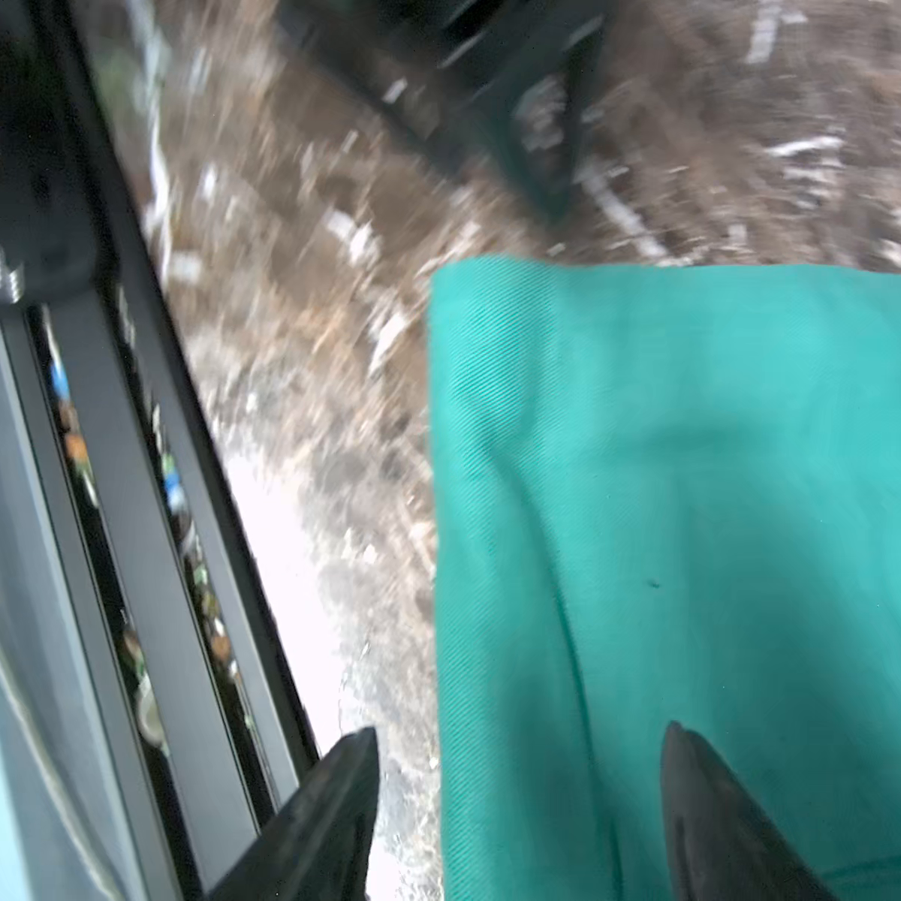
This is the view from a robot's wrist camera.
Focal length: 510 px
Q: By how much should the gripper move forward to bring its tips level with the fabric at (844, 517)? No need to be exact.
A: 4 inches
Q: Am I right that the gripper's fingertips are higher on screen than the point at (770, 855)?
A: yes
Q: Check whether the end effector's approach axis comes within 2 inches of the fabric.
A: no
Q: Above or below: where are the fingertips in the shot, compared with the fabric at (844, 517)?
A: below
